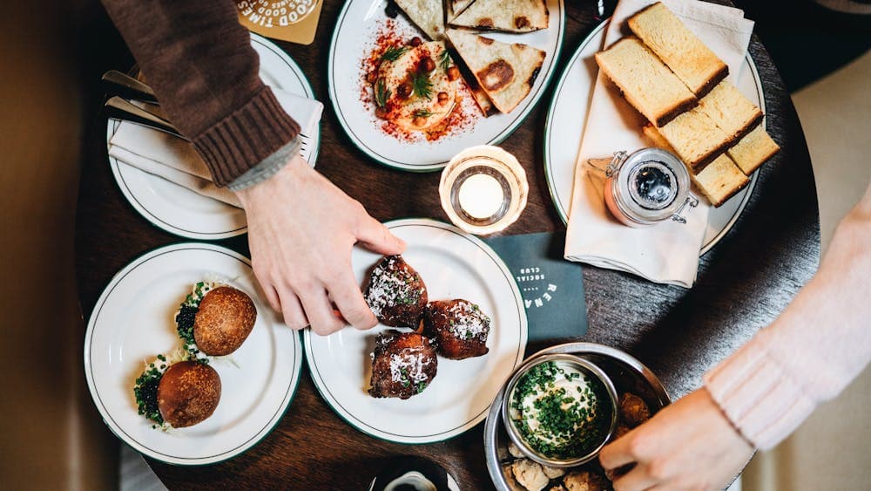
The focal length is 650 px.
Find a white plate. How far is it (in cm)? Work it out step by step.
Position in the image: (576, 119)
Edges: (548, 110), (755, 180)
Apparent size = sqrt((755 - 548)**2 + (180 - 110)**2) = 219 px
Actual size ~ 20.6 cm
Distance from the camera = focal length * actual size / apparent size = 650 * 20.6 / 219 = 61.1 cm
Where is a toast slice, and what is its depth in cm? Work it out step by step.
Position in the image: (711, 175)
Edges: (644, 131), (738, 191)
Apparent size = sqrt((738 - 644)**2 + (191 - 131)**2) = 112 px
Actual size ~ 10.2 cm
Distance from the camera = focal length * actual size / apparent size = 650 * 10.2 / 112 = 59.2 cm
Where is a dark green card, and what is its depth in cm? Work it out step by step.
Position in the image: (545, 283)
Edges: (520, 235), (573, 337)
Apparent size = sqrt((573 - 520)**2 + (337 - 235)**2) = 115 px
Actual size ~ 10.9 cm
Distance from the camera = focal length * actual size / apparent size = 650 * 10.9 / 115 = 61.6 cm
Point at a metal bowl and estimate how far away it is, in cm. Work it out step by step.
Position in the image: (580, 368)
Edges: (527, 456), (590, 361)
Apparent size = sqrt((590 - 527)**2 + (456 - 361)**2) = 114 px
Actual size ~ 9.5 cm
Distance from the camera = focal length * actual size / apparent size = 650 * 9.5 / 114 = 54.2 cm
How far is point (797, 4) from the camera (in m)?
0.815
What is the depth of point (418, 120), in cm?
62.5
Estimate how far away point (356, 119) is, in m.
0.621
